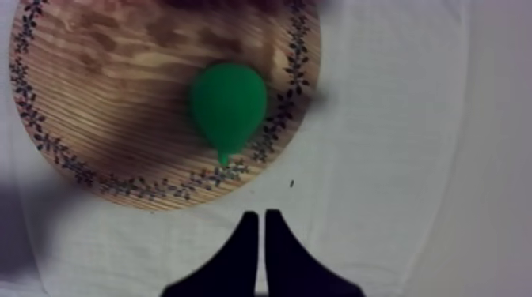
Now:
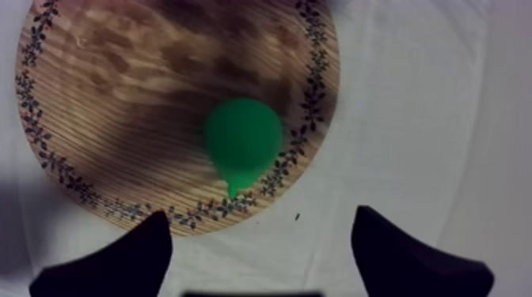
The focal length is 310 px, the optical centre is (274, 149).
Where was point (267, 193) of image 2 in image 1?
[259, 159]
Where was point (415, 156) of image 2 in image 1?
[406, 118]
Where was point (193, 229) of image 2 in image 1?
[188, 200]
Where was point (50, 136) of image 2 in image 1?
[44, 118]
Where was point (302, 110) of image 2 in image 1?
[287, 74]
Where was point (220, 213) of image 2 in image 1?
[213, 183]
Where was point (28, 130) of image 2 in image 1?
[23, 115]
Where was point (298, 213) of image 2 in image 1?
[292, 180]
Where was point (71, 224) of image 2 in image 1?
[69, 206]
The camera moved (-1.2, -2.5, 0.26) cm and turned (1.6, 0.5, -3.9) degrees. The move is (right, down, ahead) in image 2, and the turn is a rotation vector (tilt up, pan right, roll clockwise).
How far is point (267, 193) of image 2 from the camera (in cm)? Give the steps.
In image 1: (259, 159)
Lens distortion: small
Without the rotation = (259, 159) rotated by (-1.6, -0.5, 3.9) degrees = (255, 167)
Parallax in y = 167 - 193 = -26 px
Pixels from centre = 167 - 149 = 18 px
Depth = (focal length * move down - pixels from centre * move ahead) / parallax = (310 * (-2.5) - 18 * 0.26) / (-26) = (-775 - 4.68) / (-26) = -779.68 / (-26) = 30.0 cm
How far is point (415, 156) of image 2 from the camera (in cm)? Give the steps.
In image 1: (406, 118)
Lens distortion: too large to triangulate
Estimated depth: about 34.1 cm
